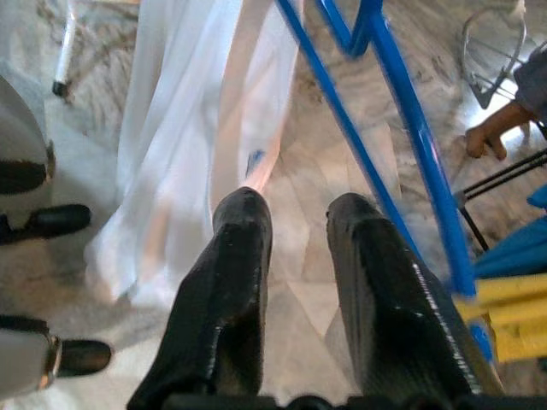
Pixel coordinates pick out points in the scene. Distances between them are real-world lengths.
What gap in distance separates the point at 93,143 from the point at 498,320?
1.005 metres

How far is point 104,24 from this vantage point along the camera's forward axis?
105.8 cm

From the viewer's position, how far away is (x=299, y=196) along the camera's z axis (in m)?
1.030

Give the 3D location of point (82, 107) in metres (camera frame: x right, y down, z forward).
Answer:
(-0.506, -0.254, 0.923)

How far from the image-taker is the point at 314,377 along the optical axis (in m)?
0.836

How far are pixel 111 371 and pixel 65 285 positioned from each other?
202 millimetres

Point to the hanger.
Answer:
(420, 141)

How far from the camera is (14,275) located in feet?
2.331

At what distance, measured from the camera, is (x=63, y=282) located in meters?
0.729

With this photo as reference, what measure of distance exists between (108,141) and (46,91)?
204 mm

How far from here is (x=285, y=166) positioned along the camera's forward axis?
3.468 ft

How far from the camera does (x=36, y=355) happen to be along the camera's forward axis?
1.251ft

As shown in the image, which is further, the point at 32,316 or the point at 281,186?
the point at 281,186

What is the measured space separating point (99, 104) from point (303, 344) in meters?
0.829

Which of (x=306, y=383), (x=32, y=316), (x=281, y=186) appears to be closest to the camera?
(x=32, y=316)

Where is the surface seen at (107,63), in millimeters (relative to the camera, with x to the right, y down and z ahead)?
(-479, -402, 1003)

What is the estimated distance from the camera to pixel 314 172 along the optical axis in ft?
3.549

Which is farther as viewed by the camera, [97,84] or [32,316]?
[97,84]
